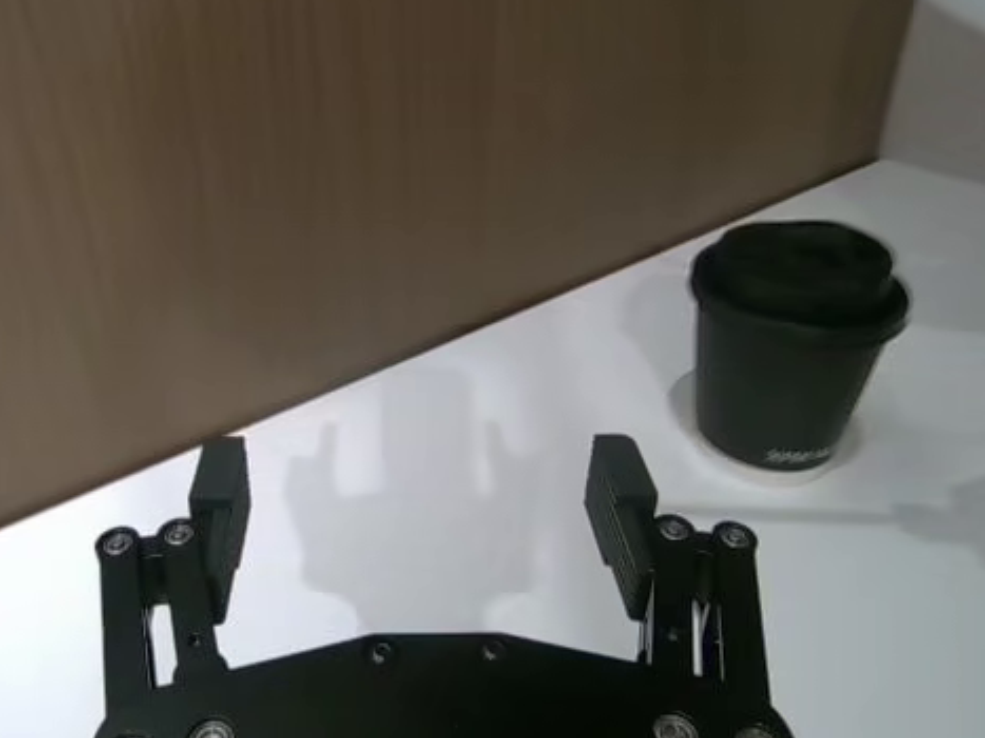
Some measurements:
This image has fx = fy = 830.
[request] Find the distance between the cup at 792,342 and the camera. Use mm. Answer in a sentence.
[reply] The z-distance from the camera to the cup at 792,342 is 334 mm.
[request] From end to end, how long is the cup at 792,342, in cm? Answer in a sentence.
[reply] The estimated length of the cup at 792,342 is 11.3 cm.
